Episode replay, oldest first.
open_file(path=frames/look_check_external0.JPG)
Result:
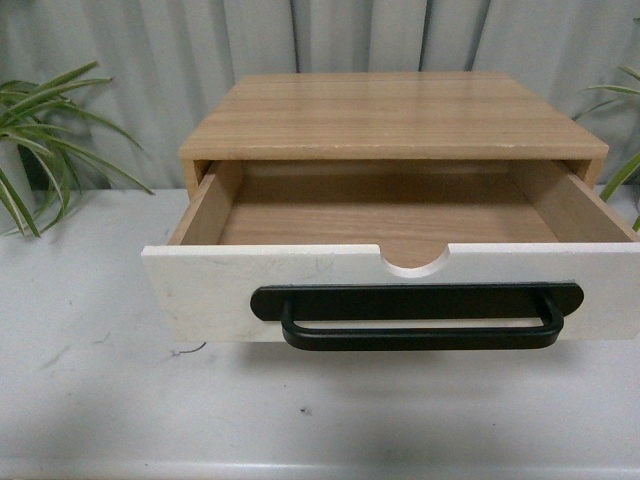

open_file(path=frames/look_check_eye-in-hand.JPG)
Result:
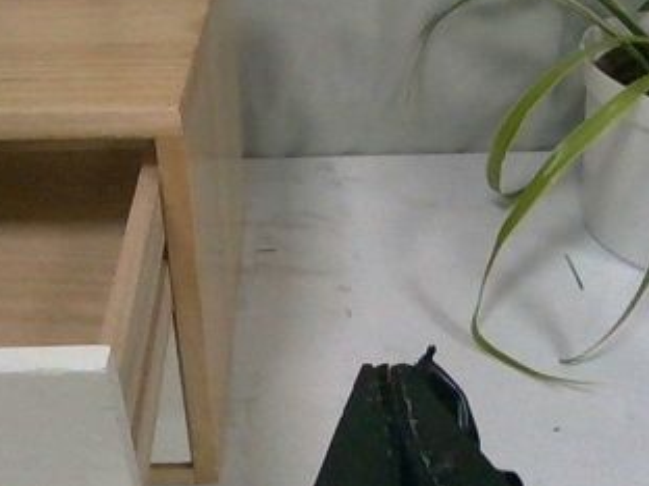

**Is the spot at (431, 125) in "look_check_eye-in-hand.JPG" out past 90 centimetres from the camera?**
no

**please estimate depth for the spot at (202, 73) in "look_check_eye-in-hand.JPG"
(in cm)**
Judging by eye, the spot at (202, 73) in "look_check_eye-in-hand.JPG" is 37.2 centimetres from the camera.

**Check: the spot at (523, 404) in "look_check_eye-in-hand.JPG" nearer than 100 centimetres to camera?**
yes

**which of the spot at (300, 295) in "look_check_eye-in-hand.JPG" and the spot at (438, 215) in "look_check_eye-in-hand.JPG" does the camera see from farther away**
Of the spot at (300, 295) in "look_check_eye-in-hand.JPG" and the spot at (438, 215) in "look_check_eye-in-hand.JPG", the one with the larger depth is the spot at (438, 215) in "look_check_eye-in-hand.JPG".

